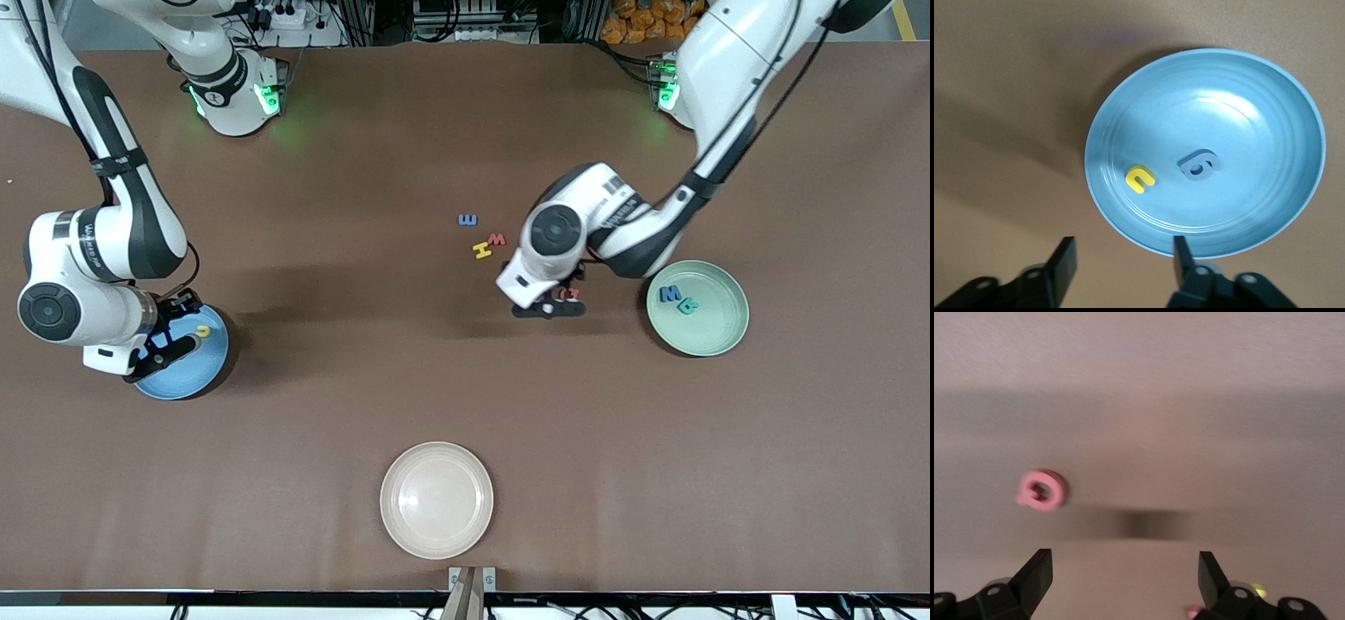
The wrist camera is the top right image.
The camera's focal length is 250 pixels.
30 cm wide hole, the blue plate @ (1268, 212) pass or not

Yep

